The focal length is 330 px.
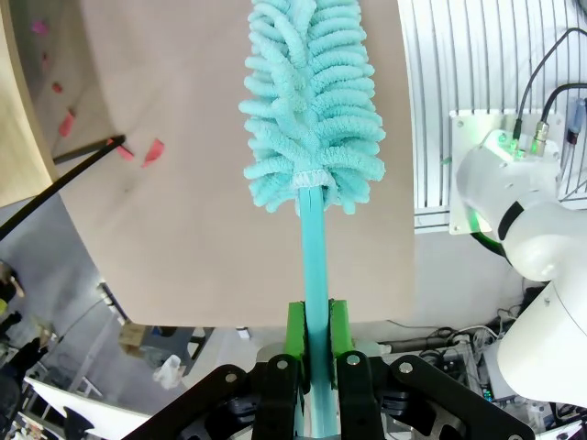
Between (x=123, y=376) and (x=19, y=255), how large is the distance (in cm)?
150.0

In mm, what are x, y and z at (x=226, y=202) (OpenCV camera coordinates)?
(-102, -34, 476)

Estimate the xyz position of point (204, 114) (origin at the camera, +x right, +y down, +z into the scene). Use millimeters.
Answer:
(-119, -145, 406)

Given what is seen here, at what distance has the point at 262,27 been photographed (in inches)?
5.00

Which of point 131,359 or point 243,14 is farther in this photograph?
point 131,359

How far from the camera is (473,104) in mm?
481

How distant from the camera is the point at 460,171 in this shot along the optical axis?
0.535 meters

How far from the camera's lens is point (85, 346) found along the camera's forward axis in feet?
8.568

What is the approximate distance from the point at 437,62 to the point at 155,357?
185.9 cm

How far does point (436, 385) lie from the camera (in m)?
0.094

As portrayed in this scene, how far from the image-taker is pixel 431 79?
0.474 m

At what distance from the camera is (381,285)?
531 millimetres

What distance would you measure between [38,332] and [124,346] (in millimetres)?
1740

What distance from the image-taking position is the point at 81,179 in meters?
0.483

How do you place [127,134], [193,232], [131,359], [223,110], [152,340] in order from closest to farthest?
[223,110]
[127,134]
[193,232]
[152,340]
[131,359]

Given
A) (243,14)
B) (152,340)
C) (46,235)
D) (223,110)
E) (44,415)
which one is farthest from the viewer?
(44,415)

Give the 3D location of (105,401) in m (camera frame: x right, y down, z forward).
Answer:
(-2.161, 1.997, 2.964)

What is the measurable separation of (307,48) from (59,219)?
225.0cm

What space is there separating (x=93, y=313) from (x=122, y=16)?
2576 mm

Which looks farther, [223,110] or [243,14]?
[223,110]

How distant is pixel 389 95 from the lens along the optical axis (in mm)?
370

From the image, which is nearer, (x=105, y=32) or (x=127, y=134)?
(x=105, y=32)

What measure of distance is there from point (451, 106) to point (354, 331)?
163.0 centimetres
